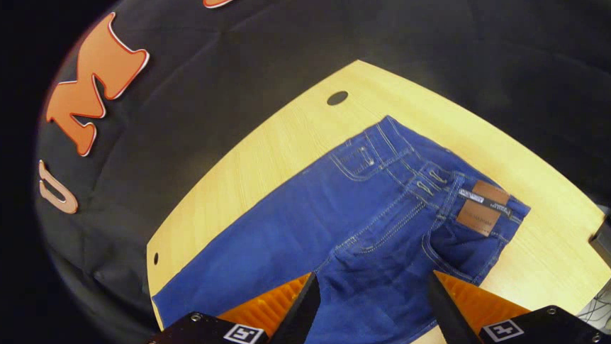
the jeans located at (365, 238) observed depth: 10 inches.
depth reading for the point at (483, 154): 10 inches.
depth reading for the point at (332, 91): 22 inches.
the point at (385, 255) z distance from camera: 9 inches.
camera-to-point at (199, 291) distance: 17 inches.
